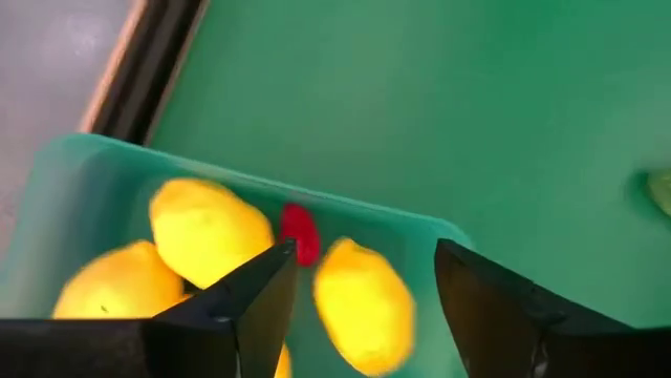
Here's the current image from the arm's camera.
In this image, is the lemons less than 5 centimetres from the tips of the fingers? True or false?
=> False
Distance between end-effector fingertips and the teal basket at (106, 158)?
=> 13.5 centimetres
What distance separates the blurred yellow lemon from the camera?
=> 16.2 centimetres
